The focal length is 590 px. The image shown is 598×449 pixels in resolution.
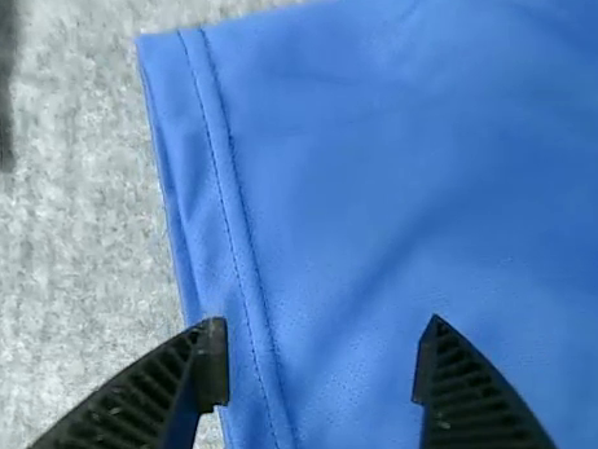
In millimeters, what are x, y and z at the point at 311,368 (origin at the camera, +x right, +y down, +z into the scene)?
(4, 45, 185)

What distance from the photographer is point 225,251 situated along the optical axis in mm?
177

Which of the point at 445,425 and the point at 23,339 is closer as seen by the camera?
the point at 445,425

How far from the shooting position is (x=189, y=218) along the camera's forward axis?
174mm

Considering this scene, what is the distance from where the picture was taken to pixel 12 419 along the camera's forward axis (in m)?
0.18

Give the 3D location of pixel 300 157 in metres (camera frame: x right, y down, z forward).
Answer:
(0.001, -0.020, 0.177)

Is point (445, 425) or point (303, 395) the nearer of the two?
point (445, 425)

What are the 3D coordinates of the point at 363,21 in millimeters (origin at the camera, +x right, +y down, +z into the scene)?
(18, -59, 175)

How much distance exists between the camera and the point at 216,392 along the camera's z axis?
0.12m

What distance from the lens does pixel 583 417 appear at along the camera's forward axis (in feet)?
0.65

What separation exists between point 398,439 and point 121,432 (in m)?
0.12

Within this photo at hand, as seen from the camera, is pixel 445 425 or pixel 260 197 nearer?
pixel 445 425

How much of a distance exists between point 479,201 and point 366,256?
0.04 metres

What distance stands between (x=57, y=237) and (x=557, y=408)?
166 mm

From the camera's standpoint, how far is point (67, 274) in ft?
0.58

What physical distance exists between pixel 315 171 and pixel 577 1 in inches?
3.50

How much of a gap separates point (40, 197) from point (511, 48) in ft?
0.48

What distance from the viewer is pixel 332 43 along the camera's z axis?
17.4cm

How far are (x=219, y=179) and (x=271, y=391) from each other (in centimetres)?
6.7

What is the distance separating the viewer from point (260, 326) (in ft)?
0.59

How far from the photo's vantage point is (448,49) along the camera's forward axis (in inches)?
7.01
